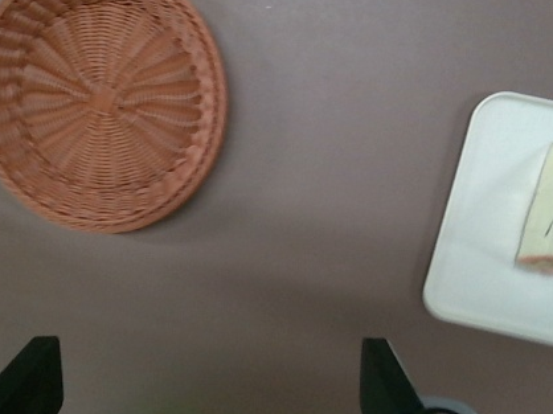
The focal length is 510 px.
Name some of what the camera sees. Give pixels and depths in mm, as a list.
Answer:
- tray (487,295): 605 mm
- basket (97,94): 580 mm

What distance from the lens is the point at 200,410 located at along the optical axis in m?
0.665

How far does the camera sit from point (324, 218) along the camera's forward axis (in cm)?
60.3

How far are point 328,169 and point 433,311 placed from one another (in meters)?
0.205

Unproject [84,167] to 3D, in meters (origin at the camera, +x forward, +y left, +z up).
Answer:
(0.598, 0.229, 0.047)

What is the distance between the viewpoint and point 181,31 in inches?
21.22

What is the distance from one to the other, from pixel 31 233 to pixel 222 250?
0.245 meters

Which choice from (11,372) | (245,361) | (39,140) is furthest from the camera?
(245,361)

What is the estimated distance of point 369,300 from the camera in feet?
2.031

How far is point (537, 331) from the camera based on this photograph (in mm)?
609

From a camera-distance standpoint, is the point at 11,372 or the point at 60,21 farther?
the point at 60,21

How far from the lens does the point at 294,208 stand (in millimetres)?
603

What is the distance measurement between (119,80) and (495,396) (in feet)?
1.892

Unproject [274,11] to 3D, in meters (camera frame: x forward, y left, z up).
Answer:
(0.559, 0.003, 0.217)

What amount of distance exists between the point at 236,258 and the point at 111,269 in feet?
0.518

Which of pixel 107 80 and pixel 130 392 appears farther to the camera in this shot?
pixel 130 392

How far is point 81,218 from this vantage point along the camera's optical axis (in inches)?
22.67

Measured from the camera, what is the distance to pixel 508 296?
0.604 metres
